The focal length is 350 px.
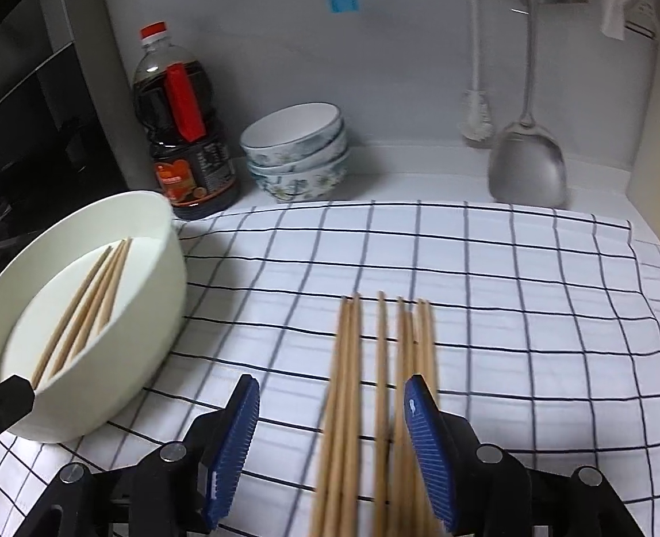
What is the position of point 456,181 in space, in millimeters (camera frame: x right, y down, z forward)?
(161, -115, 426)

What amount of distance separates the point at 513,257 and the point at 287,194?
9.43 inches

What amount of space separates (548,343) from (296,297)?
20.8 cm

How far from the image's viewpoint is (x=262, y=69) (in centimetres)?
39.9

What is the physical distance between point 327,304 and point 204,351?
0.354ft

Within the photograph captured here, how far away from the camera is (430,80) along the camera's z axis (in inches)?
14.58

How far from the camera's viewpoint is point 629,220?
33.5cm

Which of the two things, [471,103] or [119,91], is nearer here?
[471,103]

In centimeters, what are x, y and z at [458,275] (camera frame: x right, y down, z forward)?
(11.0, 0.5, 29.1)

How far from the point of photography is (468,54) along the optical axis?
33.4 cm

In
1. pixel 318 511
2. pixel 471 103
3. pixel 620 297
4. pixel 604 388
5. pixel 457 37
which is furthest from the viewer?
pixel 471 103

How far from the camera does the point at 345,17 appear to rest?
0.338 metres

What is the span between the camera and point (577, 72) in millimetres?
304

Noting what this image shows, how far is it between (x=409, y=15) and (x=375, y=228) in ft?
0.840

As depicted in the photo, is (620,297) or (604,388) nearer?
(604,388)

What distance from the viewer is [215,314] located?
297 mm

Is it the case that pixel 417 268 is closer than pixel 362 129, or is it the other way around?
pixel 417 268

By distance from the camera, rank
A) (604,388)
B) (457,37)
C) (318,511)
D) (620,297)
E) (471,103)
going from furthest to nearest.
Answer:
(471,103)
(457,37)
(620,297)
(604,388)
(318,511)

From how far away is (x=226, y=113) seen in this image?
0.447 m

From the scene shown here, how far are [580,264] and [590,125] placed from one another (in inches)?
8.76

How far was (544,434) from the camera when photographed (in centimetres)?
17.6

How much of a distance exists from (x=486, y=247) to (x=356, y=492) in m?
0.237

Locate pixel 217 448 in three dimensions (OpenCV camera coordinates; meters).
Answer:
(-0.028, 0.043, 0.076)
